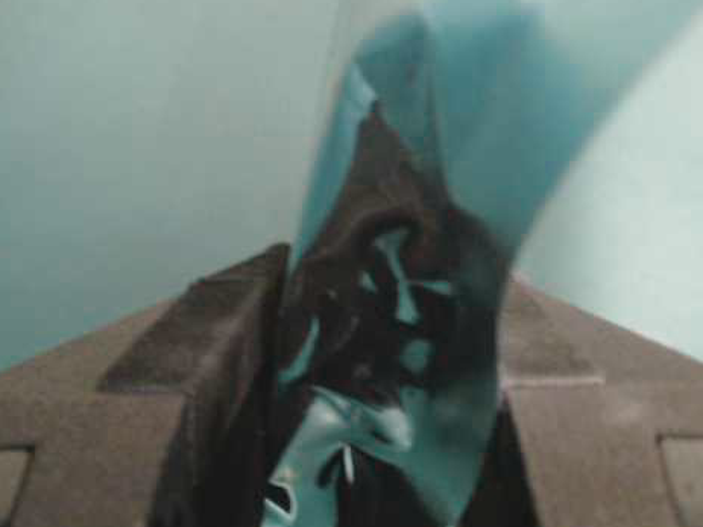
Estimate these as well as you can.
Between the spot at pixel (x=137, y=511) and the spot at pixel (x=59, y=3), the one closer to the camera is the spot at pixel (x=137, y=511).
In this image, the depth of the spot at pixel (x=76, y=266) is roughly 0.177 m.
Between the spot at pixel (x=699, y=343) and the spot at pixel (x=662, y=359), the object deeper in the scene is the spot at pixel (x=699, y=343).
Looking through the camera, the spot at pixel (x=23, y=342) is about 0.169 m away.
